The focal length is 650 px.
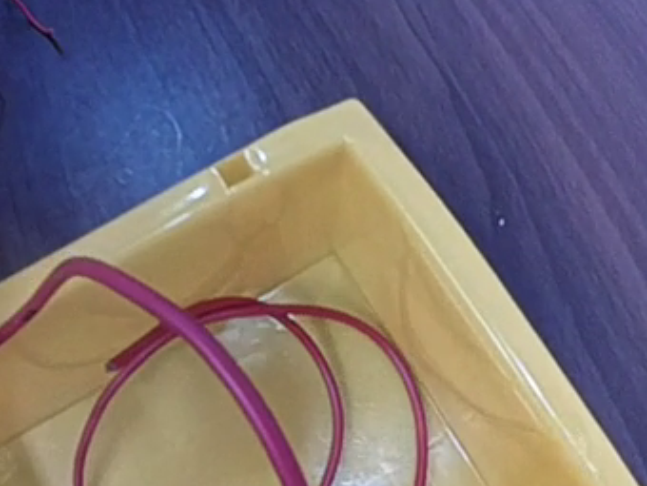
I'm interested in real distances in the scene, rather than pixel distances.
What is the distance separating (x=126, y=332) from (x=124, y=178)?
0.078 metres

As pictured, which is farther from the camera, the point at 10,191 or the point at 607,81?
the point at 607,81

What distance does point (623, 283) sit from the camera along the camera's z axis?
0.714 ft

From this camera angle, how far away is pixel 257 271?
0.186 m

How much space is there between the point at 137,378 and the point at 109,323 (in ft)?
0.160

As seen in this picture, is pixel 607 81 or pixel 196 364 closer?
pixel 196 364

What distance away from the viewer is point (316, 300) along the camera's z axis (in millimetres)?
210

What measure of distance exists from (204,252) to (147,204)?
0.021 meters

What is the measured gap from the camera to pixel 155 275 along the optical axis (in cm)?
14.8

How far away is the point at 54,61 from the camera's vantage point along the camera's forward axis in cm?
24.5

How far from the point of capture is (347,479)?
190 millimetres

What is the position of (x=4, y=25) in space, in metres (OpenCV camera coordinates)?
(-0.142, -0.097, 0.253)

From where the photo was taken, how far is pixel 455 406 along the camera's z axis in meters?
0.184

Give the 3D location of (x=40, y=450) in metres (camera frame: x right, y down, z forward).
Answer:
(-0.092, 0.068, 0.189)

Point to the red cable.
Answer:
[227, 376]

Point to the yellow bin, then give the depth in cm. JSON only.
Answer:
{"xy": [497, 366], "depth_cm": 13.0}

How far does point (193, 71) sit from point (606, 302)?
0.178 meters

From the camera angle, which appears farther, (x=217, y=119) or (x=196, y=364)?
(x=217, y=119)

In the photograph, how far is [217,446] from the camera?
192 millimetres
